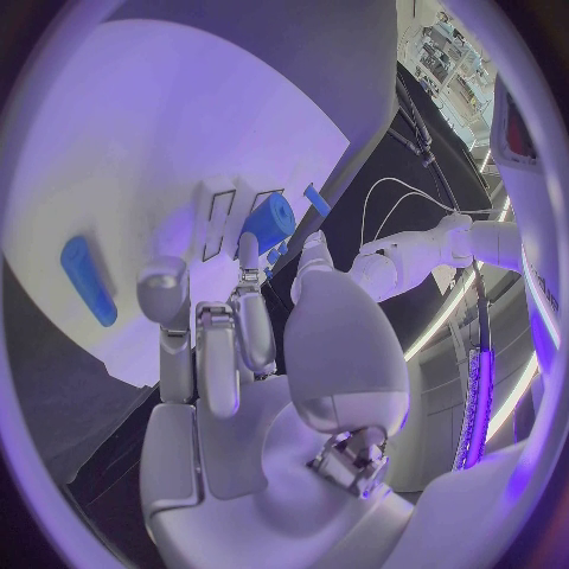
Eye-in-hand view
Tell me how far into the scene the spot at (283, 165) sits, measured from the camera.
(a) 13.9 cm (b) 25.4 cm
a
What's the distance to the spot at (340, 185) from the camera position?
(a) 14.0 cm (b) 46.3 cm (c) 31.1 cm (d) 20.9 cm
b
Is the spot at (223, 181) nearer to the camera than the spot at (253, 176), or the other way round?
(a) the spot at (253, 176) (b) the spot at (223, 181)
b
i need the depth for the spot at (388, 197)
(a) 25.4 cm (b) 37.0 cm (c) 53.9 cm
c
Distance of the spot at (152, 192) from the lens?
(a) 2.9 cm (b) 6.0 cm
b
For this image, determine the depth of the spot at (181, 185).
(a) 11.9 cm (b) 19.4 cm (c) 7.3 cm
c
